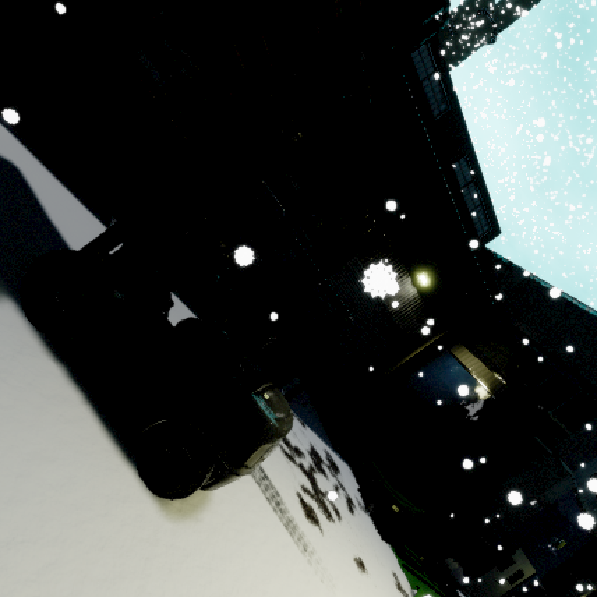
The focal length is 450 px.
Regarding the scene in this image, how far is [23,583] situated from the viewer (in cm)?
229

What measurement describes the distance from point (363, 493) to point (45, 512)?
8916 millimetres

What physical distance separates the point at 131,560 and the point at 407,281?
15.2 metres

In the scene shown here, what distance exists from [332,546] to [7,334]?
5295 mm

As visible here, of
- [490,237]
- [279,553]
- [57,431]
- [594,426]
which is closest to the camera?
[57,431]

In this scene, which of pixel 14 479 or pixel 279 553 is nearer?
pixel 14 479

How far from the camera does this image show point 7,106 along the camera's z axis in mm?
6719

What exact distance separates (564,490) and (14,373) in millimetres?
15158

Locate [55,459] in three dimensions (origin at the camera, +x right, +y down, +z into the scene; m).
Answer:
(-1.64, 1.12, 3.10)

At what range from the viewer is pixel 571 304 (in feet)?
55.9

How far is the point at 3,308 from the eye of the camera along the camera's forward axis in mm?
3809

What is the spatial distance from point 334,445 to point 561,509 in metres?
9.03

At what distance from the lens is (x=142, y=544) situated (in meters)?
3.20

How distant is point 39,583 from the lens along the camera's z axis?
2.37 m

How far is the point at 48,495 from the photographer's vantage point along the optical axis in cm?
282

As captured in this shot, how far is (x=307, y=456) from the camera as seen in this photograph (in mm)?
8658

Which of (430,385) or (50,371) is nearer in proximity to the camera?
(50,371)

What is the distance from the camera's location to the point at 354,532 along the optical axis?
799 centimetres

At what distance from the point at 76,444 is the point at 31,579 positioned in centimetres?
112

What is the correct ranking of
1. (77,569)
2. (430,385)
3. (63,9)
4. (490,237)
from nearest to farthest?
(77,569)
(63,9)
(430,385)
(490,237)

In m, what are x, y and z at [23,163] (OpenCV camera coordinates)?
(-3.49, -1.67, 6.32)

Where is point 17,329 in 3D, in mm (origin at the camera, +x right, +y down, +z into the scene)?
(-2207, 282, 3768)

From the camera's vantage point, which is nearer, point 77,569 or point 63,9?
point 77,569
